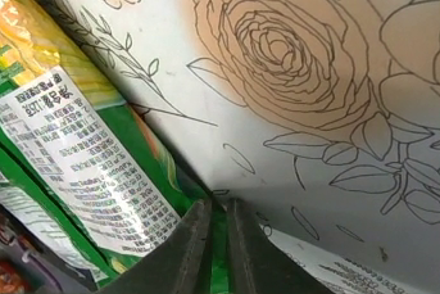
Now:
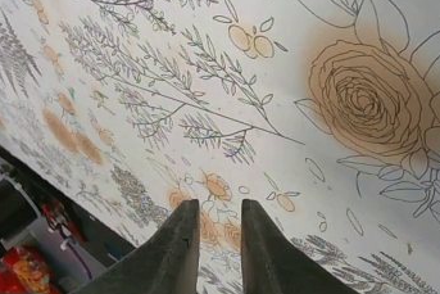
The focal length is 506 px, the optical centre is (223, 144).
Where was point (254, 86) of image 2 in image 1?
[133, 51]
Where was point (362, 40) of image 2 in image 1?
out of view
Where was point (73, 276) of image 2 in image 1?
[47, 286]
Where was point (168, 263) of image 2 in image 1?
on the gripper
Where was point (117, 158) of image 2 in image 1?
hidden
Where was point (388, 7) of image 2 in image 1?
out of view
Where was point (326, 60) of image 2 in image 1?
out of view
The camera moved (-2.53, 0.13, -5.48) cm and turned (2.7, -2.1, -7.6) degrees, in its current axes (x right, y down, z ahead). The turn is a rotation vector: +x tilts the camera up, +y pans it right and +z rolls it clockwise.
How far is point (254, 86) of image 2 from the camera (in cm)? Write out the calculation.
Match in image 1: (133, 51)
Lens distortion: small
Corrected for the turn = (133, 51) rotated by (-2.7, 2.1, 7.6) degrees = (164, 66)
Parallax in x = 164 - 254 = -90 px
Pixels from centre = 164 - 223 = -59 px
Depth = (focal length * move right - pixels from centre * move ahead) / parallax = (506 * (-2.53) - (-59) * (-5.48)) / (-90) = (-1280.18 - 323.32) / (-90) = -1603.5 / (-90) = 17.8 cm
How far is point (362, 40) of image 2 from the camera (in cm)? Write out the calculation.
Match in image 1: out of view, so can't triangulate
Depth by eye ~ 13.3 cm
